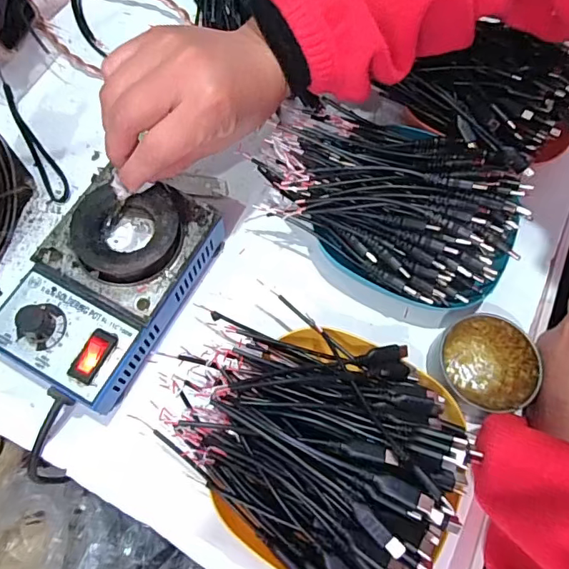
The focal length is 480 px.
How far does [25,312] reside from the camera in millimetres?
283

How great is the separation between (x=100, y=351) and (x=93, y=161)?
0.179 metres

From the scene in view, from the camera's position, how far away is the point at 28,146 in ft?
1.285

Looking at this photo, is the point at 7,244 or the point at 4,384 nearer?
the point at 4,384

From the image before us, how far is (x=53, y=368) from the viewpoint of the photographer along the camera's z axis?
0.290 metres

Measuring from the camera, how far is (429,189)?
31.8 cm

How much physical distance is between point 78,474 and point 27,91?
325 millimetres

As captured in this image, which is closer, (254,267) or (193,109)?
(193,109)

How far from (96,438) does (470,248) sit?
271 millimetres

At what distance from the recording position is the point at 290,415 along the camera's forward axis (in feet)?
0.893

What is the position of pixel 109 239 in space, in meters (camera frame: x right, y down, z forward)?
(-0.115, -0.029, 0.311)

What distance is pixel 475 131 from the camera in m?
0.358

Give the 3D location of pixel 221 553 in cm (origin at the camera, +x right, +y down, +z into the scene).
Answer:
(-3.8, 16.3, 29.8)

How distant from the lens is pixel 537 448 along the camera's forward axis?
258mm

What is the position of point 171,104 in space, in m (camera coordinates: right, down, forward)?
(-0.062, -0.097, 0.256)

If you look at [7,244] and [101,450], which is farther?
[7,244]

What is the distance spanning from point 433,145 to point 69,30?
1.153ft

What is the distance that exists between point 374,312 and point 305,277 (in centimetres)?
5.7

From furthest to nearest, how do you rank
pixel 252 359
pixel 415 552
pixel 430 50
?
pixel 430 50, pixel 252 359, pixel 415 552

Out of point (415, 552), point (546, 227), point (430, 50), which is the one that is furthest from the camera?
point (546, 227)

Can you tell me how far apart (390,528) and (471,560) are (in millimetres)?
107

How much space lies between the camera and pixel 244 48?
0.923 feet

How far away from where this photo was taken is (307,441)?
10.39 inches
